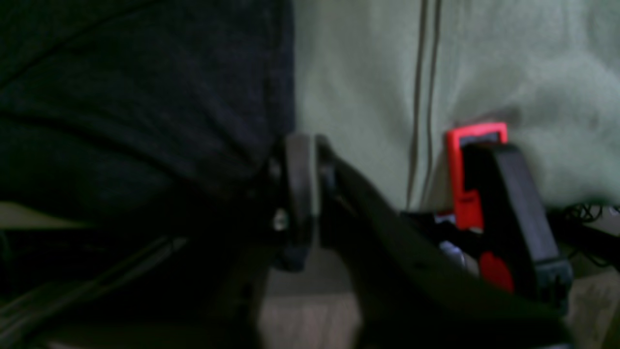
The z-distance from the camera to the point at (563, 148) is 144 mm.
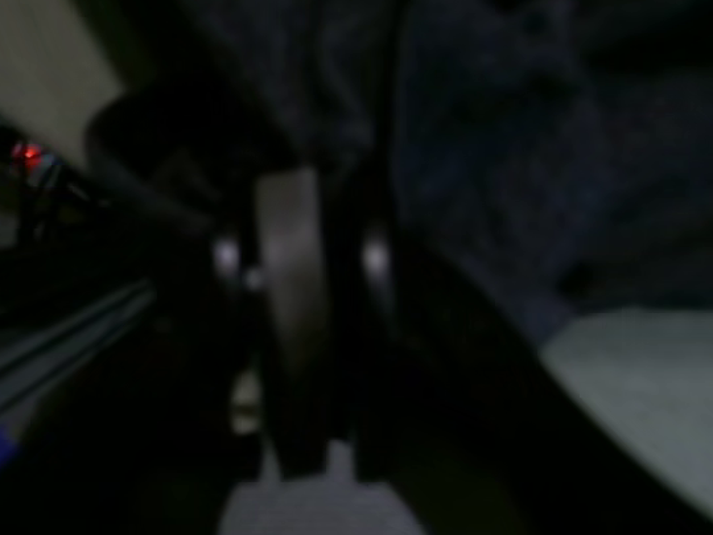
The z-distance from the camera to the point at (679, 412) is 177 mm.
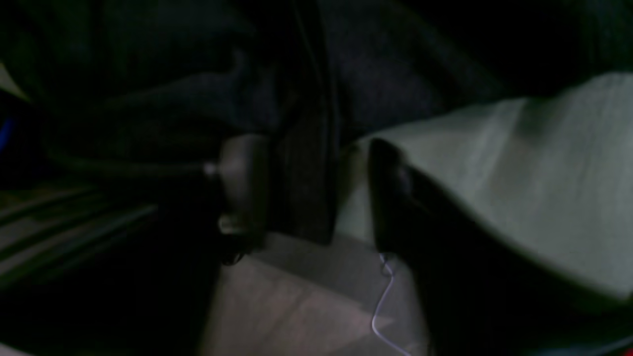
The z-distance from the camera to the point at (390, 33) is 98 mm.
